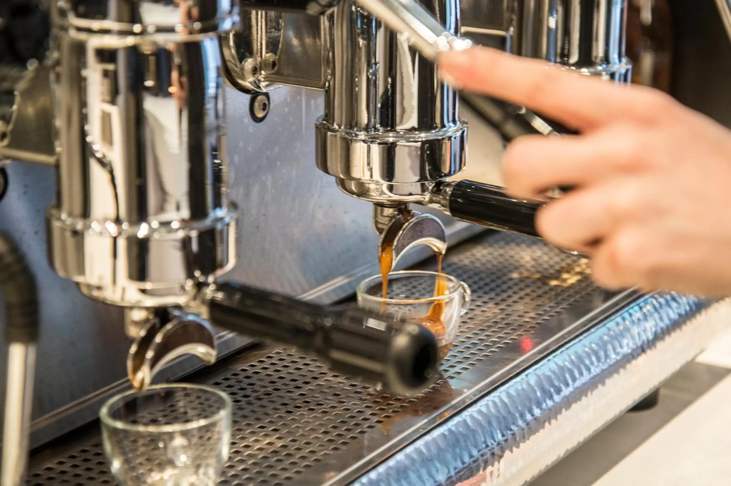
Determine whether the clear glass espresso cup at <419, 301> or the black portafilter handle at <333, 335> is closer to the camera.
The black portafilter handle, it seems.
